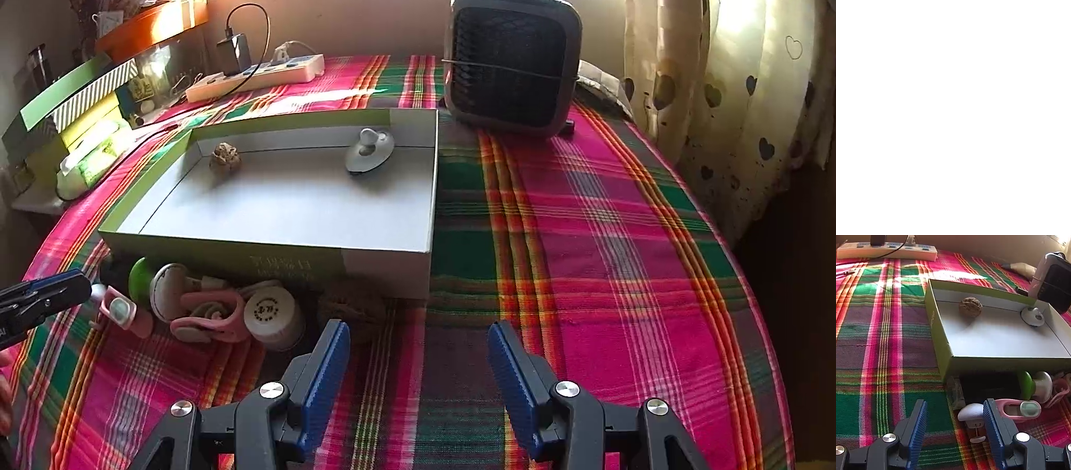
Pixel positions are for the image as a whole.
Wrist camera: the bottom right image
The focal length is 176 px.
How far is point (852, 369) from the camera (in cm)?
14.4
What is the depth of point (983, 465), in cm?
11.9
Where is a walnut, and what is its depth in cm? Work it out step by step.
Pixel: (970, 307)
Edge pixels: (961, 300), (980, 313)
Size in pixels = √((980 − 961)² + (313 − 300)²) = 23 px
Physical size ≈ 3.0 cm
Distance = focal length × physical size ÷ size in pixels = 176 × 3.0 ÷ 23 = 23.0 cm
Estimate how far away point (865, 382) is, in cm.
14.0
